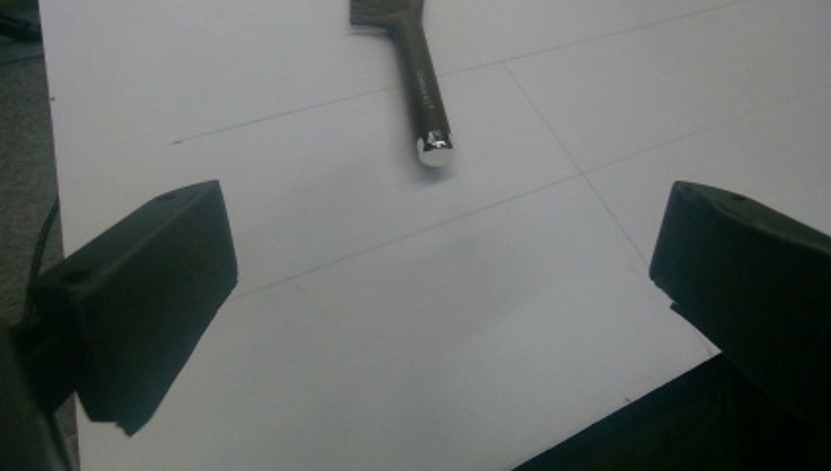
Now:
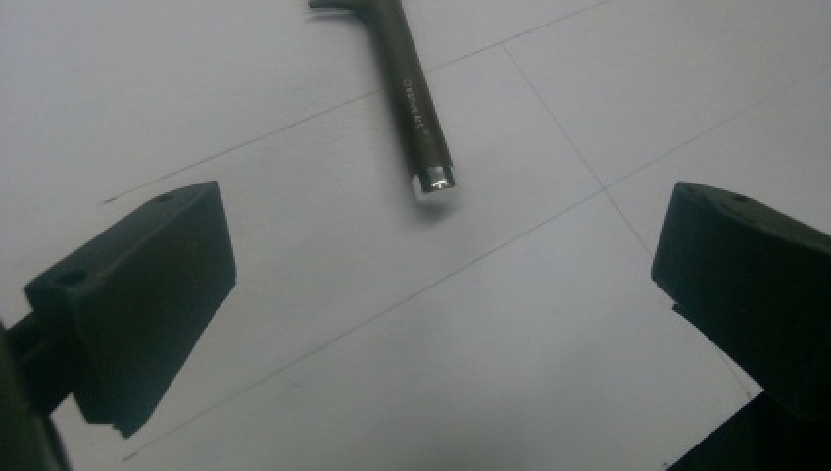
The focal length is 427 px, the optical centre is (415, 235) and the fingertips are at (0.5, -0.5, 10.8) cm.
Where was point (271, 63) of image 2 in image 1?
[315, 61]
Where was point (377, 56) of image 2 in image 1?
[400, 63]
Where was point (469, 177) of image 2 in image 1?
[465, 153]
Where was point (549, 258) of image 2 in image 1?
[530, 221]
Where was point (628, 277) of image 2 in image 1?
[601, 246]
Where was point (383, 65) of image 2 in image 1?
[403, 65]
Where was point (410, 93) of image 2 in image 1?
[421, 81]
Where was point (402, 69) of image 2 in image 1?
[417, 65]
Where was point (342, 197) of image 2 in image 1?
[358, 156]
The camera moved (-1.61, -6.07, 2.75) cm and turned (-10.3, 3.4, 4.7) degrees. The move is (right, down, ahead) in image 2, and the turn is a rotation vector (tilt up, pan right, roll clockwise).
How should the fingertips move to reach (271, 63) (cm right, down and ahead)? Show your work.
Match in image 1: (315, 61)
Lens distortion: small
With the camera's turn undone = (315, 61) rotated by (10.3, -3.4, -4.7) degrees = (258, -30)
Shift in y = -30 − 63 = -93 px
Pixels from centre = -30 − 235 = -265 px
Depth = (focal length × move down − pixels from centre × move ahead) / shift = (427 × (-6.07) − (-265) × 2.75) / (-93) = (-2591.89 − (-728.75)) / (-93) = -1863.14 / (-93) = 20.0 cm
Right of the camera = (x − centre x) × depth / focal length = (271 − 415) × 20.0 / 427 = -6.7 cm
Down from the camera = (y − centre y) × depth / focal length = (63 − 235) × 20.0 / 427 = -8.1 cm
From the fingertips = (right, down, depth) − fingertips = (-6.7, -8.1, 20.0) − (0.5, -0.5, 10.8) = (-7.2, -7.6, 9.2) cm
Is that point where the fingertips would close? no
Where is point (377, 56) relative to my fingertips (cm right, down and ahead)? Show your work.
Match in image 1: (400, 63)
Lens distortion: small
With the camera's turn undone = (400, 63) rotated by (10.3, -3.4, -4.7) degrees = (353, -32)
Shift in y = -32 − 56 = -88 px
Pixels from centre = -32 − 235 = -267 px
Depth = (focal length × move down − pixels from centre × move ahead) / shift = (427 × (-6.07) − (-267) × 2.75) / (-88) = (-2591.89 − (-734.25)) / (-88) = -1857.64 / (-88) = 21.1 cm
Right of the camera = (x − centre x) × depth / focal length = (377 − 415) × 21.1 / 427 = -1.9 cm
Down from the camera = (y − centre y) × depth / focal length = (56 − 235) × 21.1 / 427 = -8.8 cm
From the fingertips = (right, down, depth) − fingertips = (-1.9, -8.8, 21.1) − (0.5, -0.5, 10.8) = (-2.4, -8.3, 10.3) cm
Is that point where the fingertips would close? no
